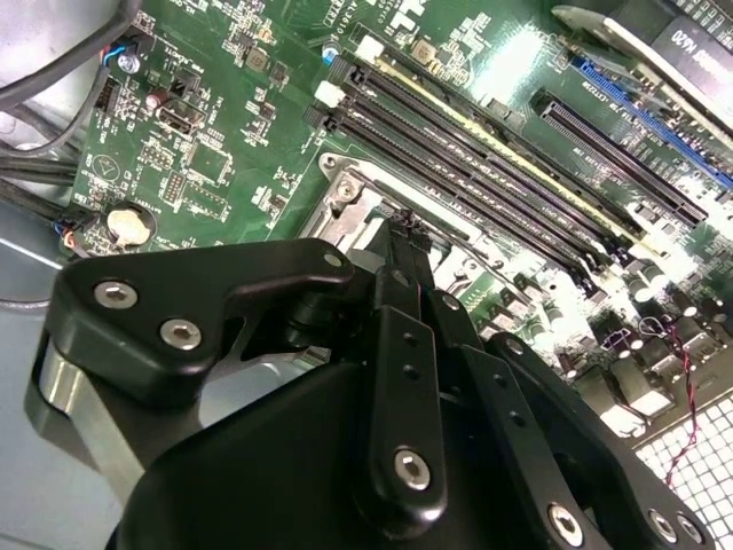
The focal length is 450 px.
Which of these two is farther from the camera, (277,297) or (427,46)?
(427,46)

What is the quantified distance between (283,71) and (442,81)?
0.06 m

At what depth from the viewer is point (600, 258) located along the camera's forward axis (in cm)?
20.6

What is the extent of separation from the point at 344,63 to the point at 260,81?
41 millimetres

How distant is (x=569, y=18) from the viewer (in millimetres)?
131

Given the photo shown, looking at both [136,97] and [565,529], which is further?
[136,97]

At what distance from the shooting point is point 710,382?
0.715 ft

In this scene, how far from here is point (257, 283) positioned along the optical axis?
91mm

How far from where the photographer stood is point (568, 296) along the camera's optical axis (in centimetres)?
22.9

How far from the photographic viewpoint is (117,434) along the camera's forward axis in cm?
6.5

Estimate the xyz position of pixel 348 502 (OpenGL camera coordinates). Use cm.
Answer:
(-0.2, -3.2, -6.3)

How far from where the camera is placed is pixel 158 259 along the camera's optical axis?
84 millimetres

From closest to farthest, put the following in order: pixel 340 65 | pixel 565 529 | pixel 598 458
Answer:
pixel 565 529 → pixel 598 458 → pixel 340 65

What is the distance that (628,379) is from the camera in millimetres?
238

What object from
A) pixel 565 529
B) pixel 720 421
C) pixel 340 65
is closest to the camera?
pixel 565 529

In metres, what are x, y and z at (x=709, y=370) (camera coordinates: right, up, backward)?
(0.171, -0.049, -0.222)

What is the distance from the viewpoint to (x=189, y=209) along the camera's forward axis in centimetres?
21.4

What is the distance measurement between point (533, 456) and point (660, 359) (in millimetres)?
199

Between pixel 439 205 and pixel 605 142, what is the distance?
0.07m

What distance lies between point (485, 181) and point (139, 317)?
0.16 m

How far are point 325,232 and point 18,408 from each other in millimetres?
142

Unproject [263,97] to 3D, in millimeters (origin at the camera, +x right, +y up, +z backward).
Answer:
(-41, 71, -183)

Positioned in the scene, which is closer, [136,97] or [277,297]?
[277,297]
